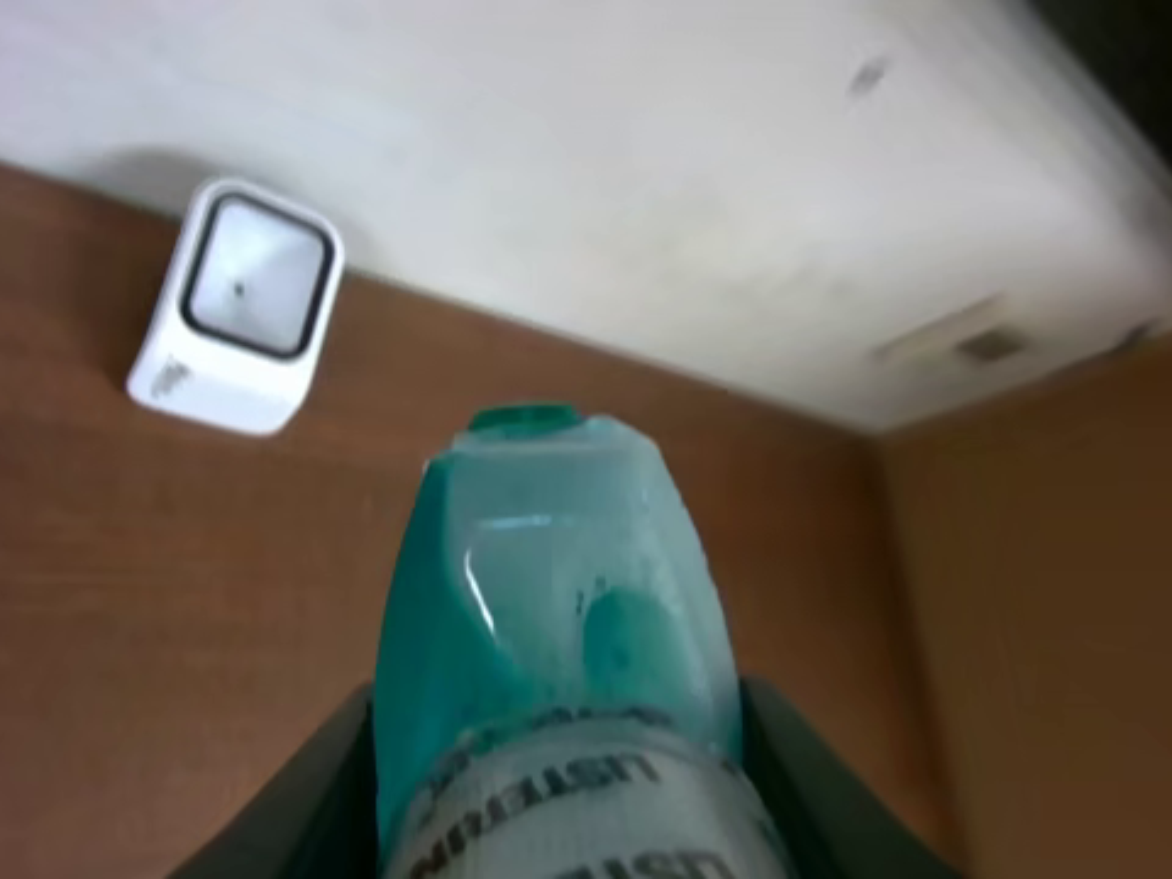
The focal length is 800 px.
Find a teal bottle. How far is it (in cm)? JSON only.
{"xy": [553, 601], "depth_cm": 8.2}
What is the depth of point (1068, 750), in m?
0.786
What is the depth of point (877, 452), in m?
1.014
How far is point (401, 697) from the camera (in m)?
0.081
